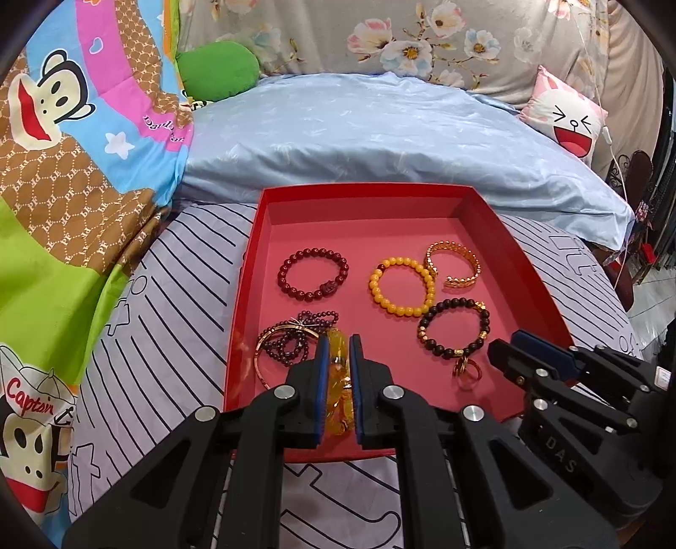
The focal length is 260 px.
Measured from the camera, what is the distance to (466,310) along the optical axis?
21.3 centimetres

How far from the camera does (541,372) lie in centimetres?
9.7

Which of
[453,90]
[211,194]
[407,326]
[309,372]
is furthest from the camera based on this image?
[453,90]

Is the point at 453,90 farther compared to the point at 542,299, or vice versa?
the point at 453,90

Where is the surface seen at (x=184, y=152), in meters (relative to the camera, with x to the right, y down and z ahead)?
(-0.261, -0.207, 0.351)

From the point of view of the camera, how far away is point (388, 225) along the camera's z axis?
11.30 inches

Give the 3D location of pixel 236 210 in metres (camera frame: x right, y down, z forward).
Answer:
(-0.129, -0.081, 0.307)

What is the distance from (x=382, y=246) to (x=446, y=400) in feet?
0.531

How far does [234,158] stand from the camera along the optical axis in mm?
351

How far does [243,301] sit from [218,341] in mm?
55

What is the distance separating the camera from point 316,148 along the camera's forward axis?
1.165 feet

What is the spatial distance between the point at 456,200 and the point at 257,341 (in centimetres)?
26.3

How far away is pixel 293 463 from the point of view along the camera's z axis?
136mm

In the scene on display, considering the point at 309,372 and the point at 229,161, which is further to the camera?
the point at 229,161

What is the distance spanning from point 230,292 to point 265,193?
10.7 centimetres

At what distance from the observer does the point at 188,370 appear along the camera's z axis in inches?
6.88

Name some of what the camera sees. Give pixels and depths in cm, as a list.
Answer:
- red tray (527, 270): 18.8 cm

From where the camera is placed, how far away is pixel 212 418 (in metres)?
0.063
